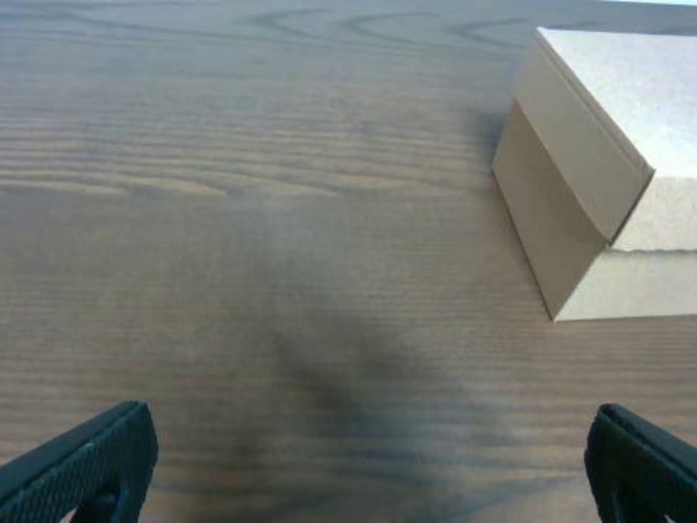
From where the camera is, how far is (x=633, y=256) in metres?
0.21

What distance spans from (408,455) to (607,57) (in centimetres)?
22.2

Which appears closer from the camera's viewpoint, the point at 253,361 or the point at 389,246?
the point at 253,361

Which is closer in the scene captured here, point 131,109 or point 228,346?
point 228,346

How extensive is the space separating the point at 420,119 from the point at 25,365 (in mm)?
302

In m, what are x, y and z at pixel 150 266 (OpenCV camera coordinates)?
(-0.111, 0.003, 0.268)

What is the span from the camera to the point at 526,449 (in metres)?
0.21

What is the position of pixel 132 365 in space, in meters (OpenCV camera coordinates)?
(-0.103, 0.050, 0.230)

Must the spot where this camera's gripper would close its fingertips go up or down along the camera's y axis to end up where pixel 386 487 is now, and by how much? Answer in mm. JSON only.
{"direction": "down", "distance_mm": 62}

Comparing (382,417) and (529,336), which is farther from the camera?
(529,336)

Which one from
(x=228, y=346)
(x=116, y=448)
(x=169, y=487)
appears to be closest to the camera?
(x=116, y=448)

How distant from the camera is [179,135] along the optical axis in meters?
0.34

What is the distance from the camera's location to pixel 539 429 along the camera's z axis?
21.7cm

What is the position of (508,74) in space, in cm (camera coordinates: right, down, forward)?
(14.7, -17.1, 42.5)

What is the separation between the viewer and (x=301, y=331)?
0.24 meters

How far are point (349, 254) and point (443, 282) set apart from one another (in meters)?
0.06

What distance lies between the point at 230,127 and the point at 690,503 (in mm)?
347

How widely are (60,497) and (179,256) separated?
21.4 cm

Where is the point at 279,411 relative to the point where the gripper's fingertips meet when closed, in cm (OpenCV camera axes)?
(-3.5, 3.5, 12.3)

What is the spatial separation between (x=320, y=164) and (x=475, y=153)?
116 mm

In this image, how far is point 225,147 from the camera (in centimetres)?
33.8

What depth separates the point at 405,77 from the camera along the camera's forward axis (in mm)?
412

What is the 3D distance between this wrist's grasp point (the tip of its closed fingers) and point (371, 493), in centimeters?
12.1

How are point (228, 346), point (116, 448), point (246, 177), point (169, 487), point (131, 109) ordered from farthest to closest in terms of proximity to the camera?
1. point (131, 109)
2. point (246, 177)
3. point (228, 346)
4. point (169, 487)
5. point (116, 448)

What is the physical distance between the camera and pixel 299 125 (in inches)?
14.15

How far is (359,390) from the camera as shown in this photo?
0.23m

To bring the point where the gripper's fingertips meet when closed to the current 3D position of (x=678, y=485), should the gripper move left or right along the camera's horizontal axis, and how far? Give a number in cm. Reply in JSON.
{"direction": "right", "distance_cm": 4.5}
